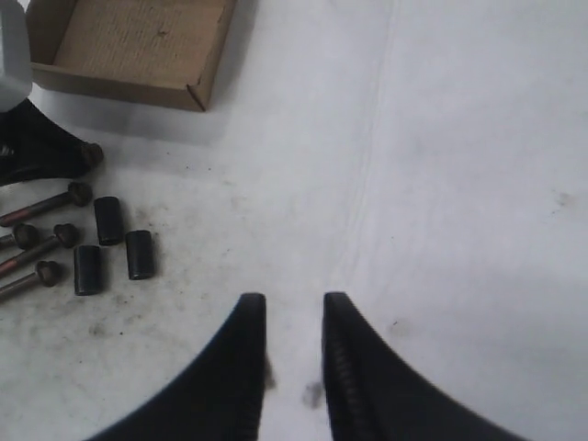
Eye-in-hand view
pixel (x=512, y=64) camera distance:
35.9 centimetres.
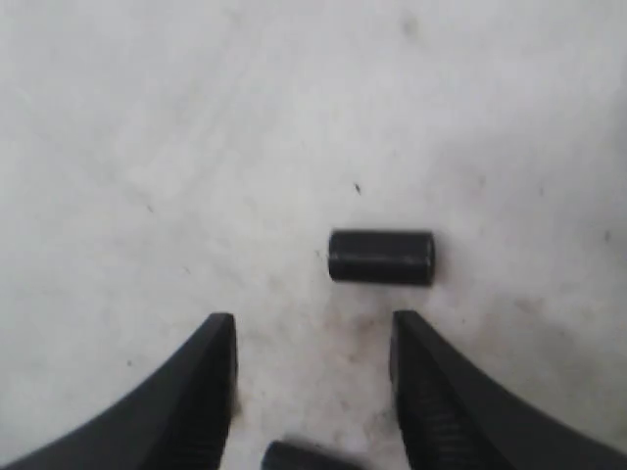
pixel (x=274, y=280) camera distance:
19.3 centimetres.
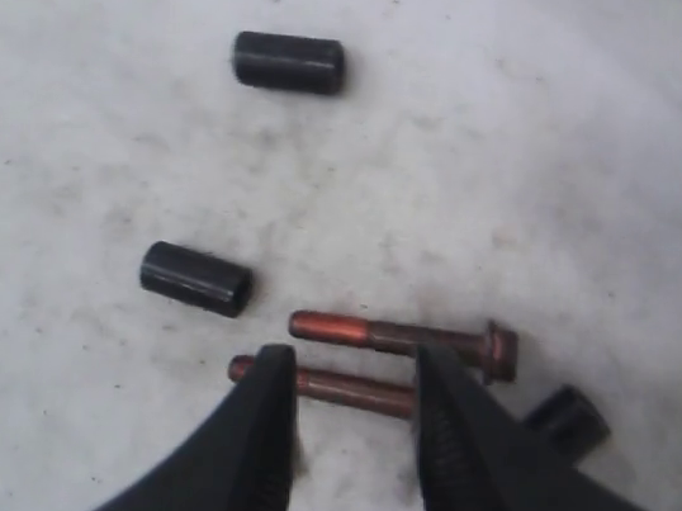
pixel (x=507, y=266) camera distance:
20.2 centimetres.
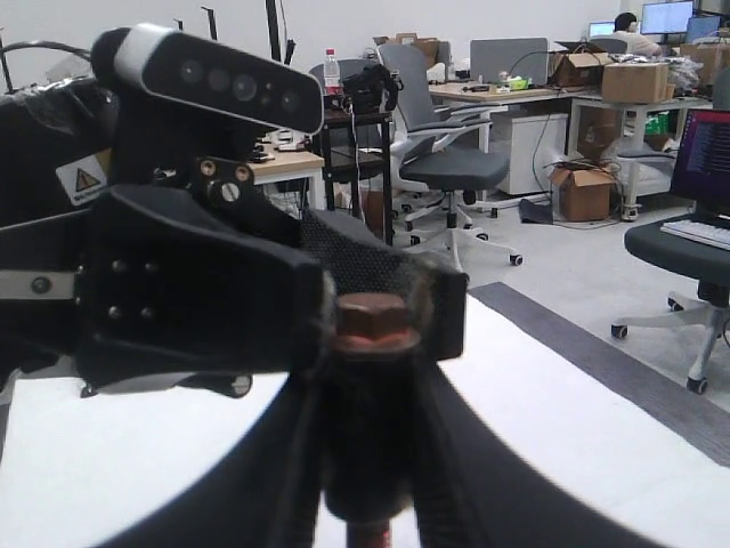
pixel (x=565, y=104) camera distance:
365.3 centimetres.
